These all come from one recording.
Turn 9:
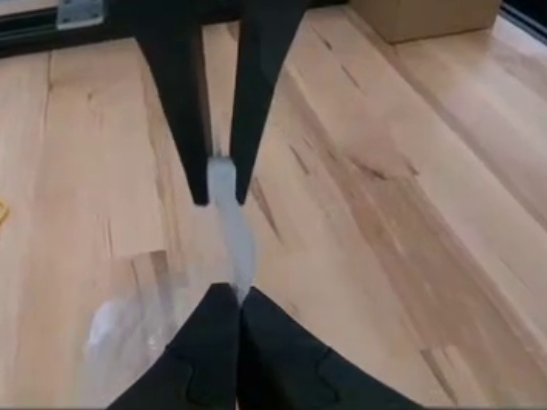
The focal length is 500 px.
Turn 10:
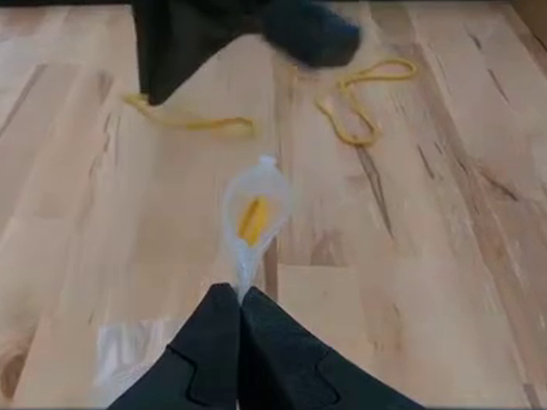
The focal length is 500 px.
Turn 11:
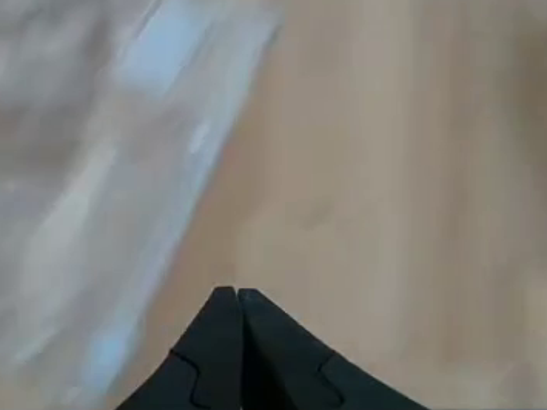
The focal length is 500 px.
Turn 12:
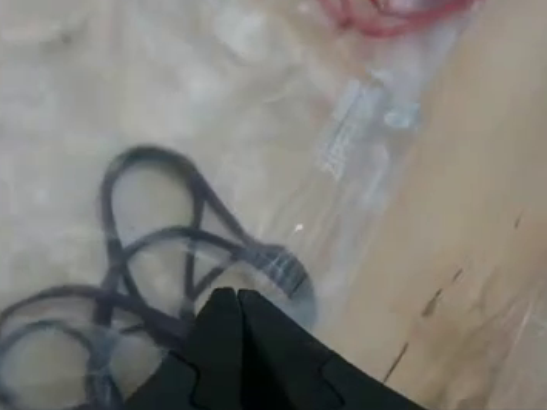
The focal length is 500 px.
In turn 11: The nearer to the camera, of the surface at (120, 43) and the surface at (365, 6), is the surface at (120, 43).
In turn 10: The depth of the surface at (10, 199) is 32.1 centimeters.
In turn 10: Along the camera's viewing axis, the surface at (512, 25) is 51.4 centimeters out.
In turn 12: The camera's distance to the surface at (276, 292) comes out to 15.0 centimeters.
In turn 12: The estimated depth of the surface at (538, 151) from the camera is 21.2 centimeters.
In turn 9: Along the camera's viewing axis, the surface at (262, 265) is 29.5 centimeters out.
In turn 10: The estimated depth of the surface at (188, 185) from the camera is 34.0 centimeters.
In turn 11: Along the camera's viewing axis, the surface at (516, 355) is 16.8 centimeters out.
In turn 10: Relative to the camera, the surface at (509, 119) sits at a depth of 41.0 centimeters.
